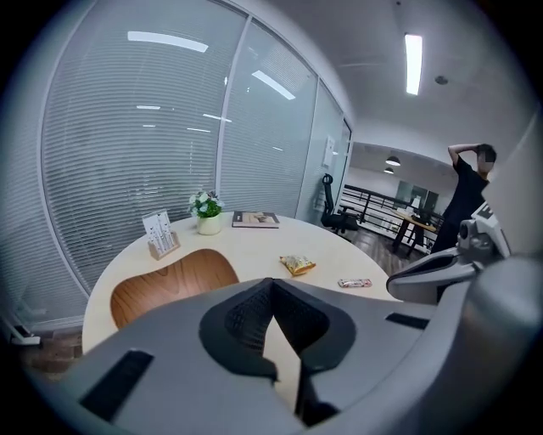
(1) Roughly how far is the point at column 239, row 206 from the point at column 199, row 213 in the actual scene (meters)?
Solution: 0.557 meters.
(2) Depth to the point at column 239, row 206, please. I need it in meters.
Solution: 1.000 meters.
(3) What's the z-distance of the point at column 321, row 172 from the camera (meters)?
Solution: 1.875 meters.
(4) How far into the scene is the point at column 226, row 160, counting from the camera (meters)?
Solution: 0.790 meters.
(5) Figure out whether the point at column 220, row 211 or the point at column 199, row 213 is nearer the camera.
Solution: The point at column 199, row 213.
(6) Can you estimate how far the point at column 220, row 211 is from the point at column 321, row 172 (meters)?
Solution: 1.815 meters.
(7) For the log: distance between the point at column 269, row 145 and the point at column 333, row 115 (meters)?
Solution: 1.558 meters.
